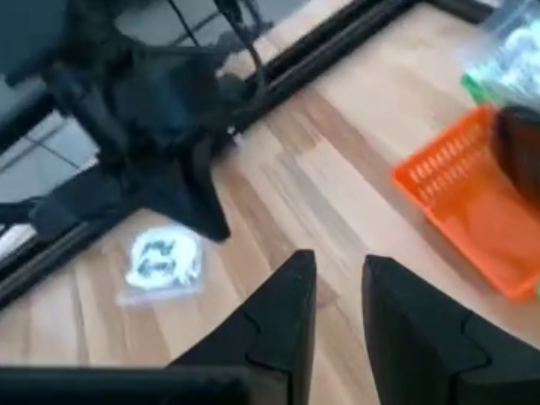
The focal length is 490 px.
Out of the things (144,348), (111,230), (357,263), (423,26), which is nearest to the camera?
(357,263)

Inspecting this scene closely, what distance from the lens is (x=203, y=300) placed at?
51.1 centimetres

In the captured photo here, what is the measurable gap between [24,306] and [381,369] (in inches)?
25.86

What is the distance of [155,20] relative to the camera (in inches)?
120.01

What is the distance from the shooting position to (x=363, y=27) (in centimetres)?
63.6

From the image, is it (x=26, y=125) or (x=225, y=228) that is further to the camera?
(x=26, y=125)

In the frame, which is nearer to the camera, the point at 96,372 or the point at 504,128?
the point at 96,372

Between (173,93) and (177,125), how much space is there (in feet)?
0.072

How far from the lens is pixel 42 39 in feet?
0.803

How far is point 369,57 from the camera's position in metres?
0.617

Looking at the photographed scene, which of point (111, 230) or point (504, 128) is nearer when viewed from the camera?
point (504, 128)

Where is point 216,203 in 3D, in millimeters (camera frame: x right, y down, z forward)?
(-39, 0, 364)

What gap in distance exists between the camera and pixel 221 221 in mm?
365

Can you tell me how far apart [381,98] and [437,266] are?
0.233m

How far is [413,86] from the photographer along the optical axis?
550 millimetres

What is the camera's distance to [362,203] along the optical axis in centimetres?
48.9

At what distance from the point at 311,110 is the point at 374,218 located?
19.7 centimetres

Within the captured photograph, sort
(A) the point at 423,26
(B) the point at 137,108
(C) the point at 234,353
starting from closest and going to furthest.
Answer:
(C) the point at 234,353 → (B) the point at 137,108 → (A) the point at 423,26

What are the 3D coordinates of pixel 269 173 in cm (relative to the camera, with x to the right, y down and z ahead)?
(0.0, -3.5, 57.8)

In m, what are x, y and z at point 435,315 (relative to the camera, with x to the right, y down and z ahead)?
(0.025, 0.017, 0.072)

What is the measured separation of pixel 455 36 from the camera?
1.846ft

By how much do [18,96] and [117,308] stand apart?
544mm

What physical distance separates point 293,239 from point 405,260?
12.2 centimetres
